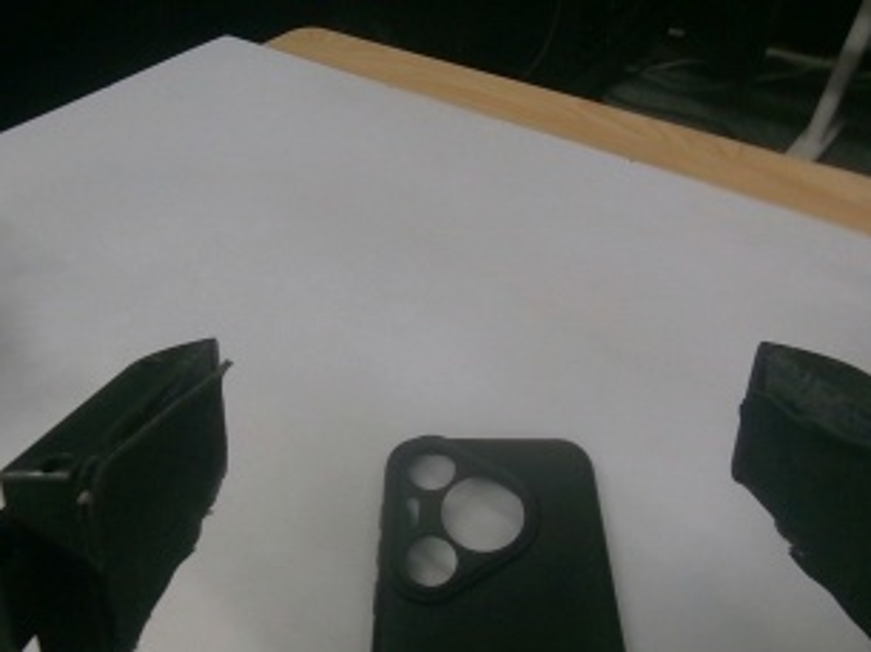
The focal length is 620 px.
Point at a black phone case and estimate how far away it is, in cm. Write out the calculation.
Pixel: (516, 624)
Endpoints: (379, 559), (607, 559)
Span in the image = 607 - 379 = 228 px
Physical span ~ 7.5 cm
Distance from the camera = focal length * physical span / span in the image = 620 * 7.5 / 228 = 20.4 cm
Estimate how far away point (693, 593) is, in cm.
20.4
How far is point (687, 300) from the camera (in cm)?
29.9
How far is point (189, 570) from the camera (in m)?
0.219
